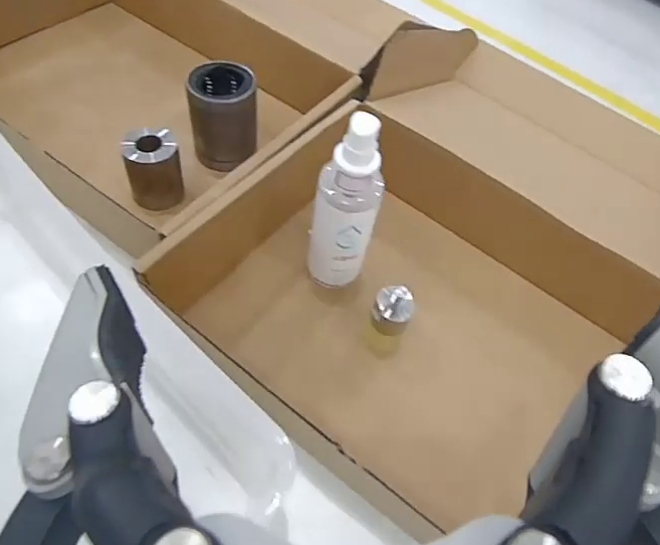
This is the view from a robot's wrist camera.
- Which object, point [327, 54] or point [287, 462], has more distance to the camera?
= point [327, 54]
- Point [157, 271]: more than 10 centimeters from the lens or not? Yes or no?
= yes
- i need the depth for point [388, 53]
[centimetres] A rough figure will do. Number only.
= 36
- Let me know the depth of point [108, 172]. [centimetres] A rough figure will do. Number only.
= 39
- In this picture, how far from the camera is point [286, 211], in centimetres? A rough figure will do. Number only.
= 37
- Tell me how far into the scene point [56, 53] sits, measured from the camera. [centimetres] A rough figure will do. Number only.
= 46
